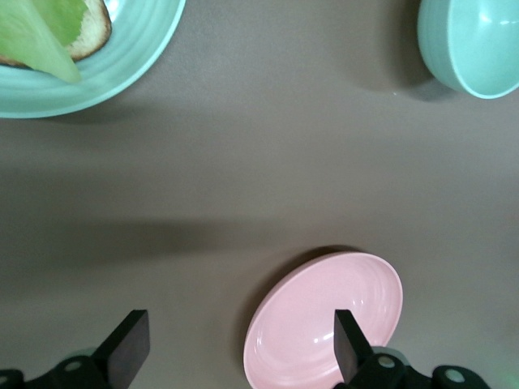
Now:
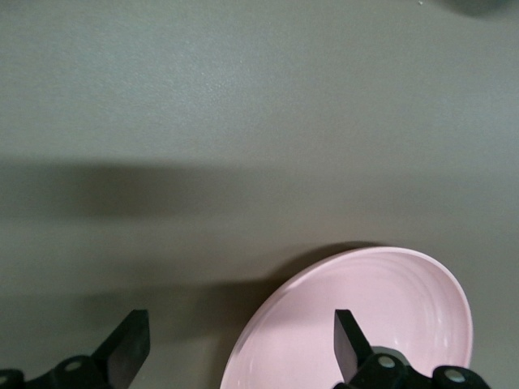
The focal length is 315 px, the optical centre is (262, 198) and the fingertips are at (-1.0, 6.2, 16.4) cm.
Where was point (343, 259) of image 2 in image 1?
[330, 260]
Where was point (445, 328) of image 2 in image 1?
[386, 301]
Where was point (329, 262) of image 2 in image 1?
[320, 262]
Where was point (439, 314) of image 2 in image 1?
[383, 292]
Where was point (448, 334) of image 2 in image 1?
[387, 304]
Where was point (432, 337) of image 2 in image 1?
[377, 305]
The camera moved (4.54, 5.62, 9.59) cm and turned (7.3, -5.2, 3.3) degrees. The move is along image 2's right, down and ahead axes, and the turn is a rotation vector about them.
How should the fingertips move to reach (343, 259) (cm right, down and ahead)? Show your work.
In image 1: (330, 260)
Lens distortion: small
Without the rotation = (330, 260) rotated by (-7.3, 5.2, -3.3) degrees = (368, 300)
Disparity in y = 300 - 259 = 41 px
Pixels from centre = 300 - 198 = 102 px
Depth = (focal length * move down - pixels from centre * move ahead) / disparity = (315 * 5.62 - 102 * 9.59) / 41 = (1770.3 - 978.18) / 41 = 792.12 / 41 = 19.3 cm
Right of the camera = (x - centre x) * depth / focal length = (343 - 262) * 19.3 / 315 = 5.0 cm
Down from the camera = (y - centre y) * depth / focal length = (259 - 198) * 19.3 / 315 = 3.7 cm
Offset = (right, down, depth) - fingertips = (5.0, 3.7, 19.3) - (-1.0, 6.2, 16.4) = (6.0, -2.5, 2.9) cm
Would the fingertips close on that exact spot? no
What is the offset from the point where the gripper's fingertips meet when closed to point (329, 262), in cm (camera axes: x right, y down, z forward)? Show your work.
In image 1: (320, 262)
Lens distortion: small
Without the rotation = (320, 262) rotated by (-7.3, 5.2, -3.3) degrees = (358, 303)
Disparity in y = 303 - 262 = 41 px
Pixels from centre = 303 - 198 = 105 px
Depth = (focal length * move down - pixels from centre * move ahead) / disparity = (315 * 5.62 - 105 * 9.59) / 41 = (1770.3 - 1006.95) / 41 = 763.35 / 41 = 18.6 cm
Right of the camera = (x - centre x) * depth / focal length = (329 - 262) * 18.6 / 315 = 4.0 cm
Down from the camera = (y - centre y) * depth / focal length = (262 - 198) * 18.6 / 315 = 3.8 cm
Offset = (right, down, depth) - fingertips = (4.0, 3.8, 18.6) - (-1.0, 6.2, 16.4) = (5.0, -2.4, 2.2) cm
Would the fingertips close on that exact spot? no
